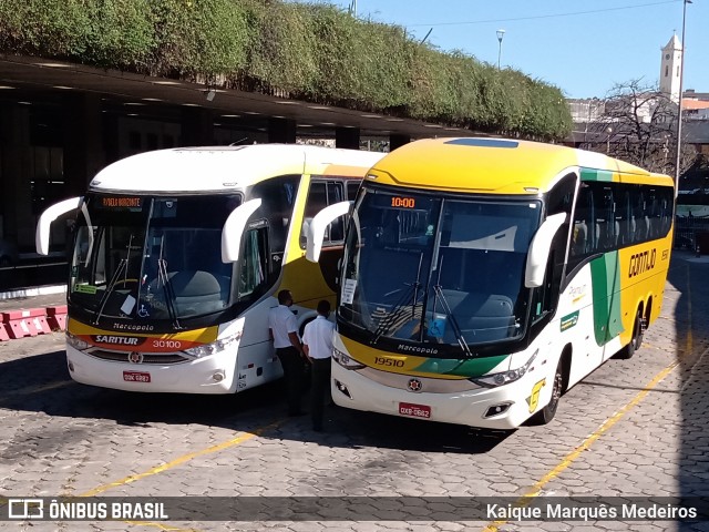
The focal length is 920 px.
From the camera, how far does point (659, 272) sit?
19.8 meters

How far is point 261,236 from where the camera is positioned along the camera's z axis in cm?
1241

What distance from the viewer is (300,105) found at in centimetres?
2542

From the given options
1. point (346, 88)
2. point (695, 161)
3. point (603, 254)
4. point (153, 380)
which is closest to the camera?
point (153, 380)

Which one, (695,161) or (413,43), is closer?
(413,43)

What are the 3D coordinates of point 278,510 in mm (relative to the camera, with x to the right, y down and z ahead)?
(-697, 2242, 8484)

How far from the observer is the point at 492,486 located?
30.9 ft

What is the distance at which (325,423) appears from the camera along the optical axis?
11812 mm

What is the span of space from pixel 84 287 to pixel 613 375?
893 centimetres

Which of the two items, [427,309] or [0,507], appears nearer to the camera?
[0,507]

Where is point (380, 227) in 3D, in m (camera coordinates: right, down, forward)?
(0.31, -0.45, 10.95)

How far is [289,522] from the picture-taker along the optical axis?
321 inches

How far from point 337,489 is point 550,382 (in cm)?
343

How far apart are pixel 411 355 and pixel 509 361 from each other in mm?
1077

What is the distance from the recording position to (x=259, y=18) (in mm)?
21328

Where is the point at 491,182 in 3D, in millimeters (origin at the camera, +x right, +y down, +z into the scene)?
(1583, -968, 10695)

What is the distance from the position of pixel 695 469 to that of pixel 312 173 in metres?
6.91

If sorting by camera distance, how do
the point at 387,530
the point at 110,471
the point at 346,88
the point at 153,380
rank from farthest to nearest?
the point at 346,88, the point at 153,380, the point at 110,471, the point at 387,530

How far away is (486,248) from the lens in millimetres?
10461

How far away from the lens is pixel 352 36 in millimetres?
25344

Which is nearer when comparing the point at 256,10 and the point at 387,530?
the point at 387,530

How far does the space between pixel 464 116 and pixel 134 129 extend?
16.8 m

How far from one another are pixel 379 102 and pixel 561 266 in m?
16.7
